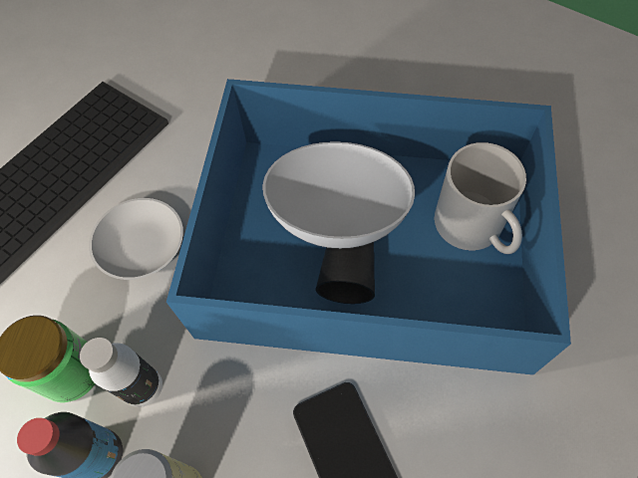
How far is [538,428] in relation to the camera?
608mm

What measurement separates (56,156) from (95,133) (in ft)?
0.198

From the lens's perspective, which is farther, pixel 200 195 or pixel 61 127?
pixel 61 127

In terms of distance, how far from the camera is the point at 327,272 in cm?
63.7

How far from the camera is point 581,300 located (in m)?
0.675

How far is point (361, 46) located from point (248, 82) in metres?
0.269

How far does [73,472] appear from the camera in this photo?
534 mm

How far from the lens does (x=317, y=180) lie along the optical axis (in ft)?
2.261

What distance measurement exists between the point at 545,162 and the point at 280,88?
331 millimetres

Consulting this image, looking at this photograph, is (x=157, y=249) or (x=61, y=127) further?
(x=61, y=127)

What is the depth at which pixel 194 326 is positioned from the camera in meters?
0.627

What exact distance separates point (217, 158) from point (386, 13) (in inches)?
17.42

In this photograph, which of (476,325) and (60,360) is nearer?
(60,360)

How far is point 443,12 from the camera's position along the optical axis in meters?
0.919

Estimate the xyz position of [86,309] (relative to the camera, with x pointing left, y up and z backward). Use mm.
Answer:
(284, -86, -696)

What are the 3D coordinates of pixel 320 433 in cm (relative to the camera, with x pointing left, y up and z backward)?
(-0.2, -21.2, -60.8)

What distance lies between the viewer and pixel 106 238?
729 mm
